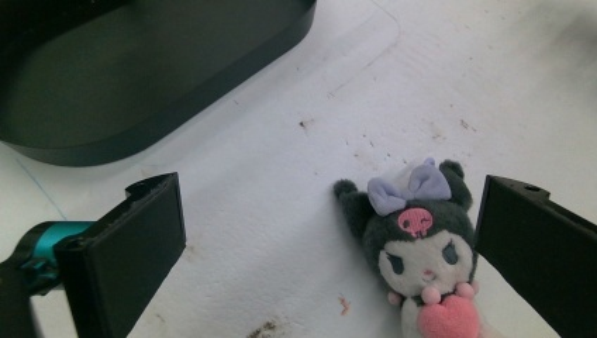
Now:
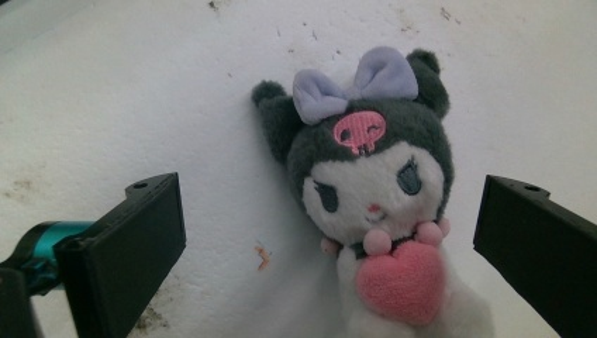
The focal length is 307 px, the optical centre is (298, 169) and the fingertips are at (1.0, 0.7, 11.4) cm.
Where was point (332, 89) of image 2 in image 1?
[394, 191]
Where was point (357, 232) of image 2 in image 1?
[416, 288]
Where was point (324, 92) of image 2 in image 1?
[388, 193]
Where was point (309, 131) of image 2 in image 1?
[381, 220]
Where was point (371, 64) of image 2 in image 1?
[419, 176]
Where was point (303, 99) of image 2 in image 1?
[376, 199]
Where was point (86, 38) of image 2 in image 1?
[223, 150]
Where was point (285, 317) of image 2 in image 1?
out of view
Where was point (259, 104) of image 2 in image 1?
[340, 196]
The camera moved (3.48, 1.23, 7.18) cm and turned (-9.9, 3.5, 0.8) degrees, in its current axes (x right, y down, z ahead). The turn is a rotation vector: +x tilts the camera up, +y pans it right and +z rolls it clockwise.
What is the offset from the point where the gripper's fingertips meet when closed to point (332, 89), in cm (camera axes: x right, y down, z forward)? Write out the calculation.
Same point in image 1: (394, 191)
Lens distortion: small
With the camera's turn undone = (394, 191) rotated by (9.9, -3.5, -0.8) degrees = (374, 137)
Disparity in y = 137 − 89 = 48 px
Pixels from centre = 137 − 169 = -32 px
Depth = (focal length × move down − pixels from centre × move ahead) / disparity = (307 × 1.23 − (-32) × 7.18) / 48 = (377.61 − (-229.76)) / 48 = 607.37 / 48 = 12.7 cm
Right of the camera = (x − centre x) × depth / focal length = (332 − 298) × 12.7 / 307 = 1.4 cm
Down from the camera = (y − centre y) × depth / focal length = (89 − 169) × 12.7 / 307 = -3.3 cm
From the fingertips = (right, down, depth) − fingertips = (1.4, -3.3, 12.7) − (1.0, 0.7, 11.4) = (0.4, -4.0, 1.3) cm
If I closed now, would that point be between the fingertips? no
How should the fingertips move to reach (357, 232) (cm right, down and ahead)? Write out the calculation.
Same point in image 1: (416, 288)
Lens distortion: small
With the camera's turn undone = (416, 288) rotated by (9.9, -3.5, -0.8) degrees = (391, 227)
Disparity in x = 391 − 357 = 34 px
Pixels from centre = 391 − 298 = 93 px
Depth = (focal length × move right − pixels from centre × move ahead) / disparity = (307 × 3.48 − 93 × 7.18) / 34 = (1068.36 − 667.74) / 34 = 400.62 / 34 = 11.8 cm
Right of the camera = (x − centre x) × depth / focal length = (357 − 298) × 11.8 / 307 = 2.3 cm
Down from the camera = (y − centre y) × depth / focal length = (232 − 169) × 11.8 / 307 = 2.4 cm
From the fingertips = (right, down, depth) − fingertips = (2.3, 2.4, 11.8) − (1.0, 0.7, 11.4) = (1.3, 1.7, 0.4) cm
If I closed now, would that point be between the fingertips? maybe
